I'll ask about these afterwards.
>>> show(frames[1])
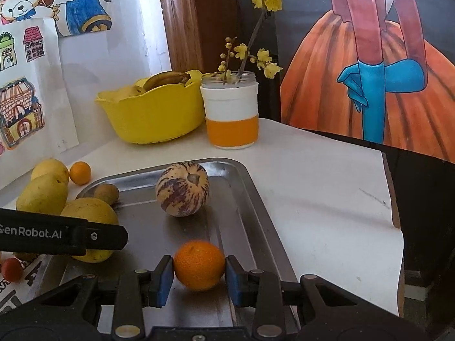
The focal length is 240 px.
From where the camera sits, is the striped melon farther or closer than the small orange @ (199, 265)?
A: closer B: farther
B

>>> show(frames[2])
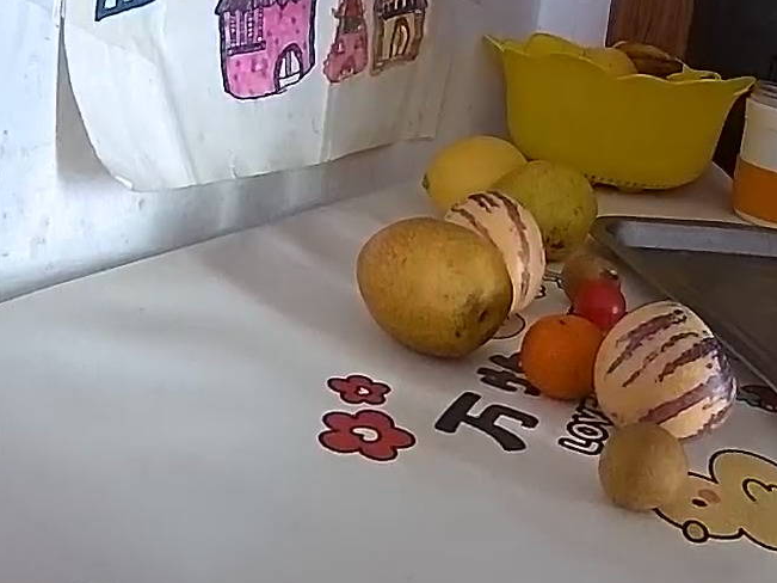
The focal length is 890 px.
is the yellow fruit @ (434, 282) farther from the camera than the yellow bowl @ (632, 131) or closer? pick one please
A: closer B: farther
A

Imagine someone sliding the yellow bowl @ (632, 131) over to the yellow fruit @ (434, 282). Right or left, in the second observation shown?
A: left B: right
A

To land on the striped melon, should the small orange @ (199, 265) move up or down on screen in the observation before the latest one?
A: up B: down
A

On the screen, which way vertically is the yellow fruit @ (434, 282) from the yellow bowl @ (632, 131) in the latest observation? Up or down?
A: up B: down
B

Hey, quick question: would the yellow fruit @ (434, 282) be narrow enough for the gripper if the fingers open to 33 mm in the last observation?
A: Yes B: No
B

